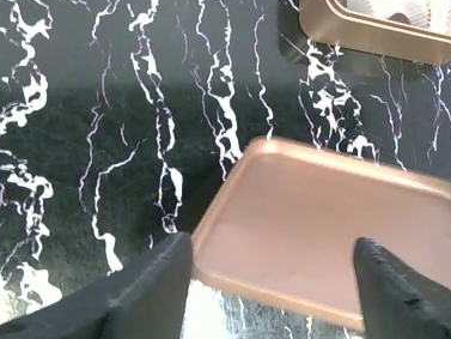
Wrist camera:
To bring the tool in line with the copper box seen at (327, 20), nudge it right.
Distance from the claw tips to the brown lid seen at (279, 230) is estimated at 144 millimetres.
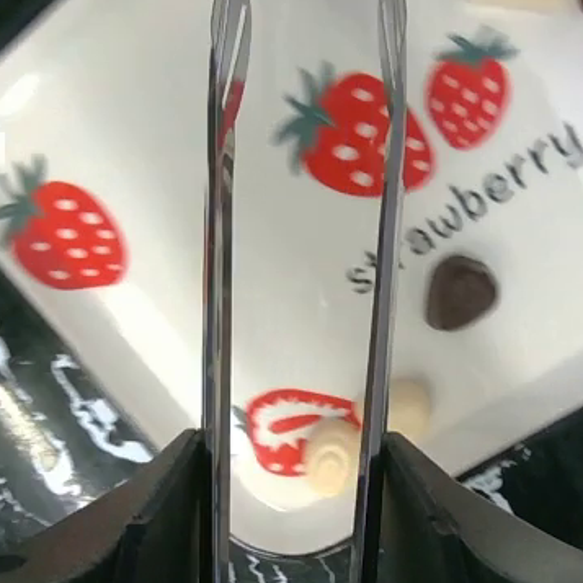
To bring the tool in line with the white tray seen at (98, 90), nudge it left.
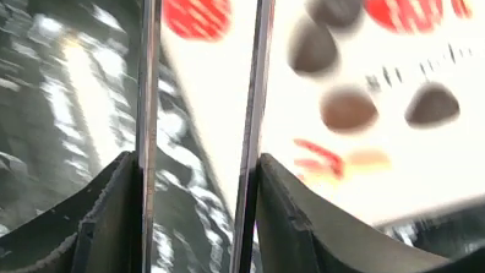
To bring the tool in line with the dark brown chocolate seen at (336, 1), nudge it right.
